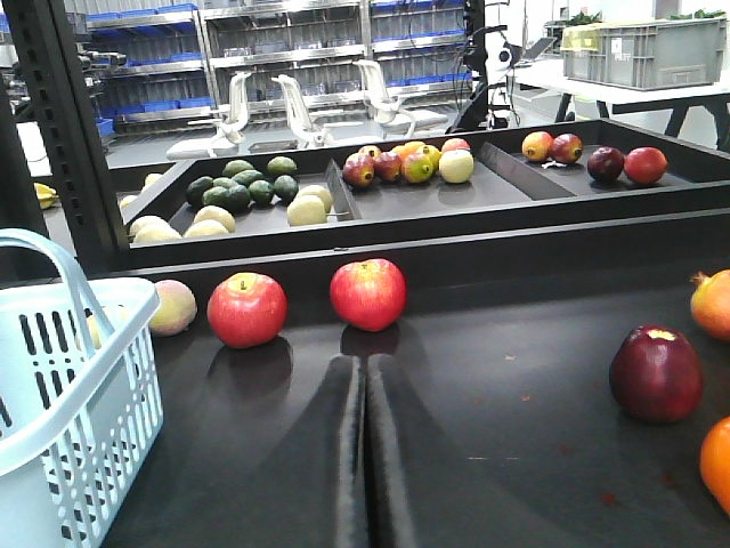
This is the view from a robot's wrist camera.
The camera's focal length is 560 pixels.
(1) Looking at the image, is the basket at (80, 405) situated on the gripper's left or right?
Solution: left
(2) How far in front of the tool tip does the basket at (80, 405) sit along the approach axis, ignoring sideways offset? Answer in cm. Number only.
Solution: 22.4
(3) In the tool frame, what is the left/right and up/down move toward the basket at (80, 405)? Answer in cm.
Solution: left by 18.7 / down by 16.1
